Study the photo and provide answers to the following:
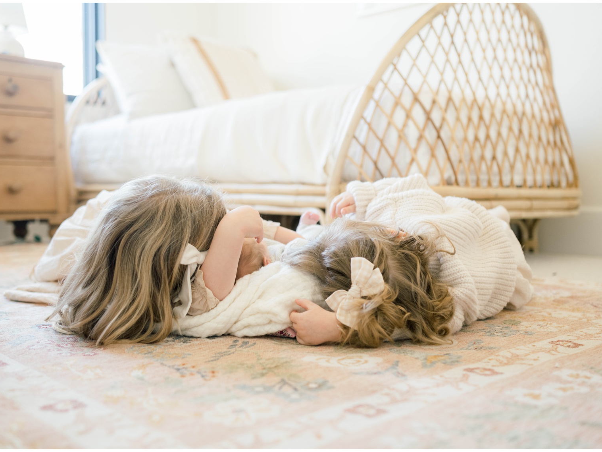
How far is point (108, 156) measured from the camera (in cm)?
212

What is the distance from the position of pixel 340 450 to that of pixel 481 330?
0.47 m

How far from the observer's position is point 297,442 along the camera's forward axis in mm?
433

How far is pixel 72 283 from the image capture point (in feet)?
2.51

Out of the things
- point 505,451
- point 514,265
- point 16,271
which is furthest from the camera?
point 16,271

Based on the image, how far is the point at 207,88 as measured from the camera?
221 cm

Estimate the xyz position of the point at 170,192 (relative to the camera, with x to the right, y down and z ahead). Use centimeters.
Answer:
(-19, -5, 77)

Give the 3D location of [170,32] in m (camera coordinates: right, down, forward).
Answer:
(-0.57, -0.84, 2.32)

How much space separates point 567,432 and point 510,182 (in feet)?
4.10

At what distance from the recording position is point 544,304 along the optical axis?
3.33ft

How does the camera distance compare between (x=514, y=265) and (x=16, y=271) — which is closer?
(x=514, y=265)

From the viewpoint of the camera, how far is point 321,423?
464mm

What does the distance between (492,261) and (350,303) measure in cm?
30

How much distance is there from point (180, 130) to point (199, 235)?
1.15m

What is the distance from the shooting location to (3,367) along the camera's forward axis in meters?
0.61

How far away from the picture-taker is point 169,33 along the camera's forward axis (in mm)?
2303

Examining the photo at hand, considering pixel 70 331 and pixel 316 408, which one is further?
pixel 70 331

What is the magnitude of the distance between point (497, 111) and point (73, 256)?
1232 mm

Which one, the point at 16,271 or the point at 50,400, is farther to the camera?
the point at 16,271

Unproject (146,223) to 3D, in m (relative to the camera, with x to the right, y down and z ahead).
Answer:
(-0.21, 0.00, 0.73)

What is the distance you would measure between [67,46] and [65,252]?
187cm

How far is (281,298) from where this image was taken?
764mm

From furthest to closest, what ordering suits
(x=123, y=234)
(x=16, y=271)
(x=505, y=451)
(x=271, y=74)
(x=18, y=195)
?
(x=271, y=74) → (x=18, y=195) → (x=16, y=271) → (x=123, y=234) → (x=505, y=451)
